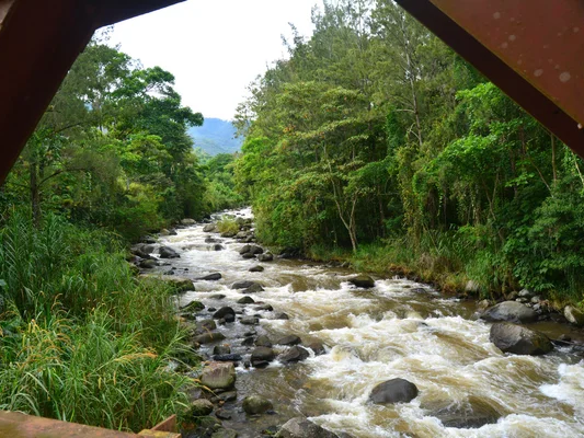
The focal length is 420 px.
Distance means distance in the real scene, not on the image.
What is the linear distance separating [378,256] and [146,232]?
11.5 metres

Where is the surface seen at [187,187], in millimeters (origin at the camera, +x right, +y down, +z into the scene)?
(-7164, -2148, 28647)

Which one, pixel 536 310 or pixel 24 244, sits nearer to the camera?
pixel 24 244

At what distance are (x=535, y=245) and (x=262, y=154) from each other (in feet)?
47.8

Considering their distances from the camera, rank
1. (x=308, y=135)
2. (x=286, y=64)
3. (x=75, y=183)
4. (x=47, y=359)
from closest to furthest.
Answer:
(x=47, y=359) < (x=75, y=183) < (x=308, y=135) < (x=286, y=64)

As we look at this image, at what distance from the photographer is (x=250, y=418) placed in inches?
194

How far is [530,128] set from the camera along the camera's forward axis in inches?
353

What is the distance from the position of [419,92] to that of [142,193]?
13.9 metres

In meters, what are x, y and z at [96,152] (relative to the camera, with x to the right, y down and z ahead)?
(-4.93, -1.68, 10.49)

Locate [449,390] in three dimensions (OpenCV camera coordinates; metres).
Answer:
(2.07, 2.25, 5.53)

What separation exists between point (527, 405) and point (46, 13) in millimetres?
6111

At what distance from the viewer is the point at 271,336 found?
771 cm

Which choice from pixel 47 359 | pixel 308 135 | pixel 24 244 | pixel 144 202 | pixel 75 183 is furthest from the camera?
pixel 144 202

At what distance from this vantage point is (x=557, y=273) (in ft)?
28.7

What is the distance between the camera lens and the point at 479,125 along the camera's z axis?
9.32 metres

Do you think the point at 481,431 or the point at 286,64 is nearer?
the point at 481,431

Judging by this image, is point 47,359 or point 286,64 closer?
point 47,359

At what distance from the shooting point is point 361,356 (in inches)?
267

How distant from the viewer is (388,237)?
14.5 meters

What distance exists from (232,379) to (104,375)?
8.43ft

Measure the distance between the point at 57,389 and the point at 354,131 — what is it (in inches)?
510

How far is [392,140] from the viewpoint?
13519 mm

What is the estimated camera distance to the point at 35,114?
4.86 ft
